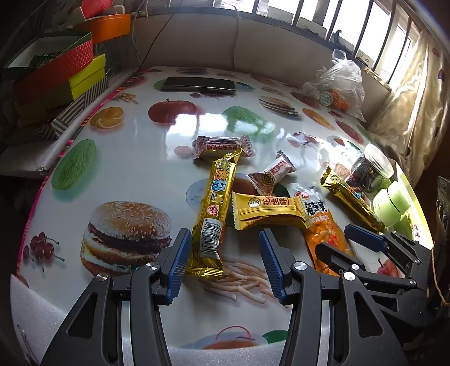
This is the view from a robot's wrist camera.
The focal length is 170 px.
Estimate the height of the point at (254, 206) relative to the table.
Its height is 1.8 cm.
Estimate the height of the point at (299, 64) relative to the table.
It's 8.0 cm up.
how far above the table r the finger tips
The drop is 2.2 cm.
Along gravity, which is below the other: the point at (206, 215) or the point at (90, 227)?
The point at (90, 227) is lower.
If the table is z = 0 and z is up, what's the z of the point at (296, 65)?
Its height is 6.8 cm.
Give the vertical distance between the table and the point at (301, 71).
It's 5.6 cm up.
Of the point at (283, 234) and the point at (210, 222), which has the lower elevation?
It's the point at (283, 234).
